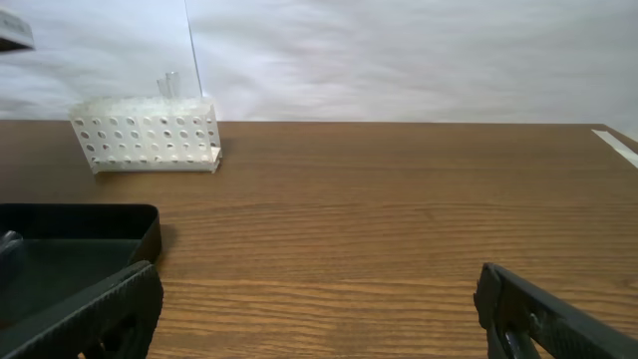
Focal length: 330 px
distance left right from fingers to the black tray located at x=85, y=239?
A: right: 0.25m B: left: 0.25m

B

How far must the jaws travel forward to reach the level of the black tray?
A: 0.60m B: 0.34m C: 0.20m

C

